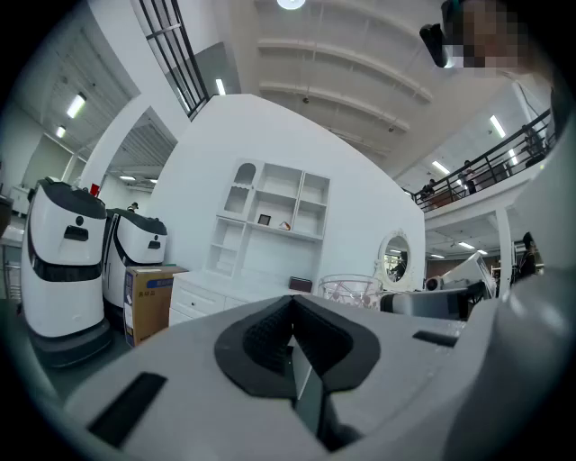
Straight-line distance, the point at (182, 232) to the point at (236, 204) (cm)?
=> 80.6
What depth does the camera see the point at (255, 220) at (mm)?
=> 1412
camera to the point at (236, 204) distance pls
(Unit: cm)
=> 121.9
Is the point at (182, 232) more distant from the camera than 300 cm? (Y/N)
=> N
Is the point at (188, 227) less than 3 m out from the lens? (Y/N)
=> Y
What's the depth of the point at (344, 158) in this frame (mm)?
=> 1649
